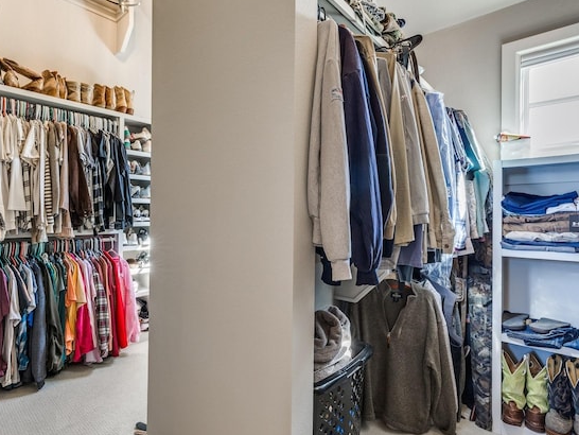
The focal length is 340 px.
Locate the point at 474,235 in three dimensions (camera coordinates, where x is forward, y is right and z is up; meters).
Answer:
(2.05, 1.07, -0.10)

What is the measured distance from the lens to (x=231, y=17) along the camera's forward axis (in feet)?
3.89

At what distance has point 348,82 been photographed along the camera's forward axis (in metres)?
1.07

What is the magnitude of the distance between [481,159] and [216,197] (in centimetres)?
174

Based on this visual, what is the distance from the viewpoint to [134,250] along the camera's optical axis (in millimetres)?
3302

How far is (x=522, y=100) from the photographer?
2.36m

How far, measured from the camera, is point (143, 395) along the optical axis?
2.20 m

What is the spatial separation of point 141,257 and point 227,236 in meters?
2.47

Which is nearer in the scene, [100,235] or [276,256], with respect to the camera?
[276,256]

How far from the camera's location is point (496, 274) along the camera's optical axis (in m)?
2.06

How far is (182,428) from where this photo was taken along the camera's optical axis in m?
1.34

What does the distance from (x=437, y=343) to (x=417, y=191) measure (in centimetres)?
107

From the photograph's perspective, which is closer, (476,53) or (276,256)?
(276,256)

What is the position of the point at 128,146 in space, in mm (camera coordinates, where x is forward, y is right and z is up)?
(3012, -1442, 632)

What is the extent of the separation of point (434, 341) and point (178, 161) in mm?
1613

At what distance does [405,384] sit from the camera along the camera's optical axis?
1.93 metres

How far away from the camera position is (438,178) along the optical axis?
1.42 meters

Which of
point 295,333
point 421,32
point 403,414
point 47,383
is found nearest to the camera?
point 295,333

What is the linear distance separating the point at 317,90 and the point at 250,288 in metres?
0.66

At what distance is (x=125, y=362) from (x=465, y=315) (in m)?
2.52

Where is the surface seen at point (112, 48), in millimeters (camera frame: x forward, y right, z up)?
(3237, -1706, 1631)

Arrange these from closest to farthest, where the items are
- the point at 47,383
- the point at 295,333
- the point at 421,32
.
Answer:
the point at 295,333
the point at 47,383
the point at 421,32

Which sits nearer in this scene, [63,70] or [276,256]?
[276,256]
